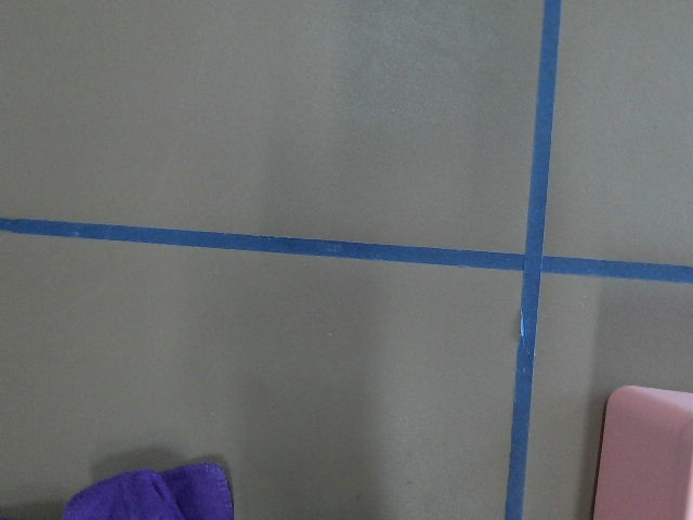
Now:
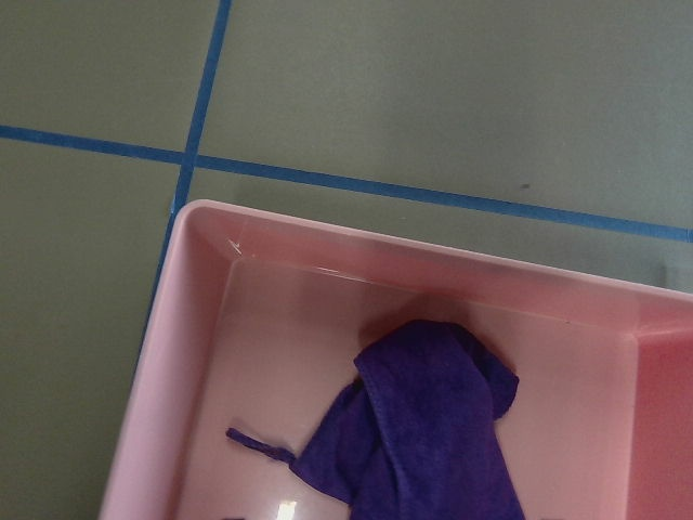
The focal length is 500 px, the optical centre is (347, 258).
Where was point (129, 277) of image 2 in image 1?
[482, 419]
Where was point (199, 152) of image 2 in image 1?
[545, 252]
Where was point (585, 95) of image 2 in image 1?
out of view
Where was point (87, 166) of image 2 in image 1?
[406, 282]
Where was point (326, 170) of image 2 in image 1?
out of view
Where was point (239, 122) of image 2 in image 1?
[592, 208]
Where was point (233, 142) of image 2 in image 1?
[587, 236]
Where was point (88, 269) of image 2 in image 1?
[430, 411]
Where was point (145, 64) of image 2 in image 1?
[456, 139]
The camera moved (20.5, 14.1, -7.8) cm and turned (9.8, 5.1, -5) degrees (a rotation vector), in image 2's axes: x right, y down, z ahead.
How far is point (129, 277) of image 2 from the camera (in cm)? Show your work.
Match in image 1: (482, 419)
Lens distortion: small
Without the rotation = (482, 419) rotated by (-9.8, -5.1, 5) degrees = (424, 526)
Parallax in x = 424 - 129 = 295 px
Pixels from centre = 424 - 347 = 77 px
Depth = (focal length * move right - pixels from centre * move ahead) / parallax = (500 * 20.5 - 77 * (-7.8)) / 295 = (10250 - (-600.6)) / 295 = 10850.6 / 295 = 36.8 cm
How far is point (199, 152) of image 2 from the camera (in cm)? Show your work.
Match in image 1: (545, 252)
Lens distortion: small
Without the rotation = (545, 252) rotated by (-9.8, -5.1, 5) degrees = (494, 352)
Parallax in x = 494 - 199 = 295 px
Pixels from centre = 494 - 347 = 147 px
Depth = (focal length * move right - pixels from centre * move ahead) / parallax = (500 * 20.5 - 147 * (-7.8)) / 295 = (10250 - (-1146.6)) / 295 = 11396.6 / 295 = 38.6 cm
